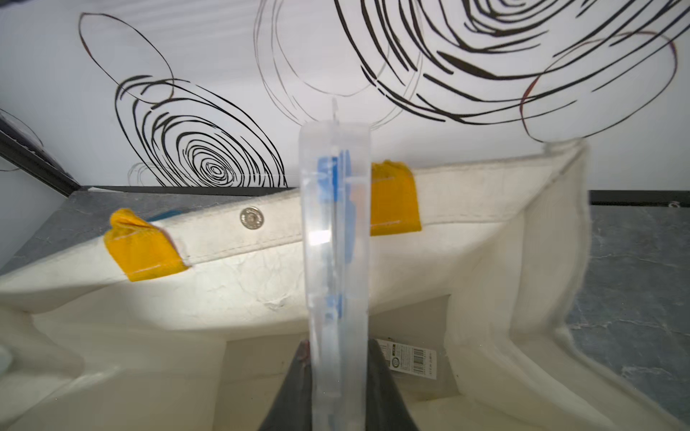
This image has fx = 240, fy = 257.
### Find the distance between the point at (79, 303) and the camera.
~147 mm

### The point at (260, 212) vs the point at (403, 78): is the first one nearer the camera? (yes/no)
yes

### So how far away from us is the point at (486, 186) in this picture?
~104 mm

### depth from camera for the point at (178, 62)
~325 mm

